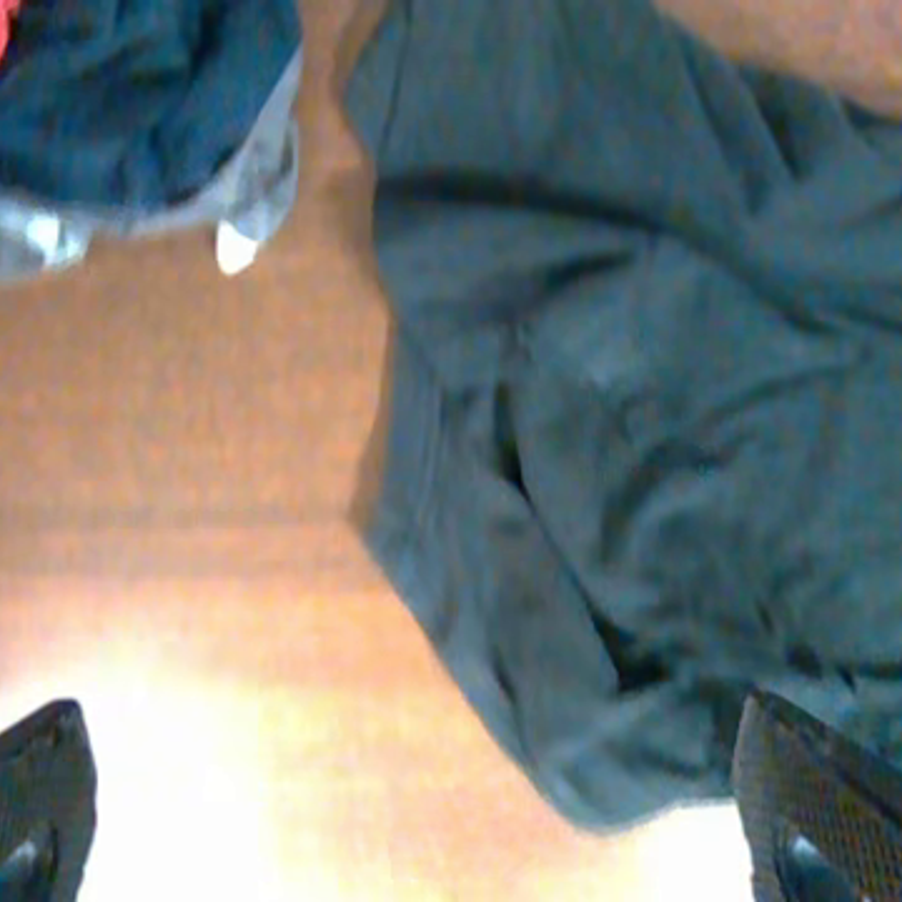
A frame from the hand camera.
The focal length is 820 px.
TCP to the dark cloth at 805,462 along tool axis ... 26.3 cm
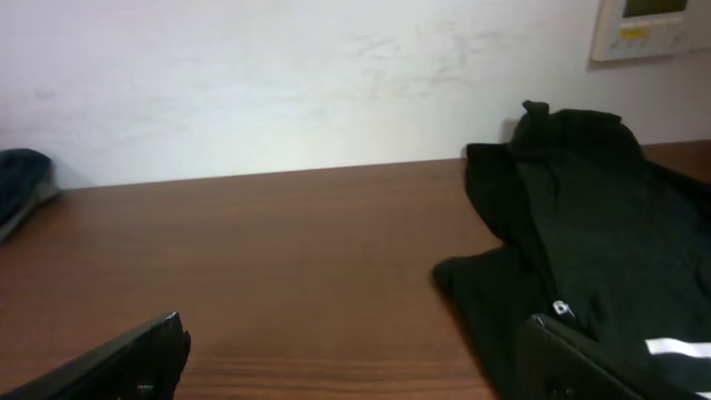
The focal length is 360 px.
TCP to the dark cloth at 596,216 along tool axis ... 27.3 cm
